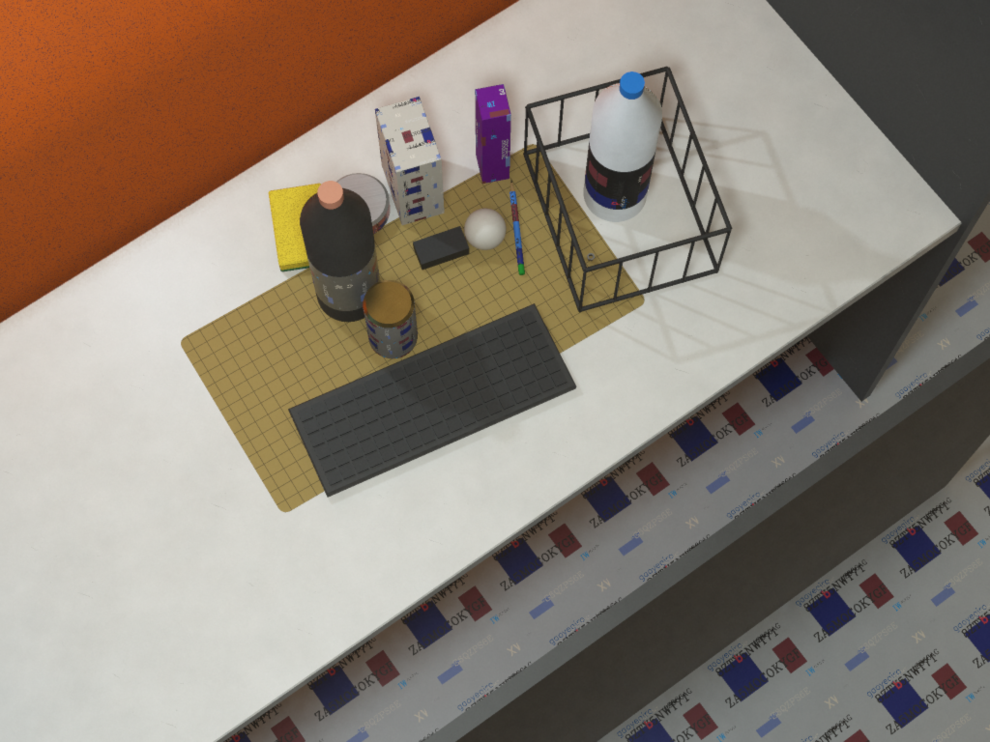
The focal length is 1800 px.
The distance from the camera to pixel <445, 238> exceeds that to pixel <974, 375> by 1.1 ft.
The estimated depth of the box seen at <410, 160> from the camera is 7.6 ft.
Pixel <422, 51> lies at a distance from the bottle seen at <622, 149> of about 2.6 ft.
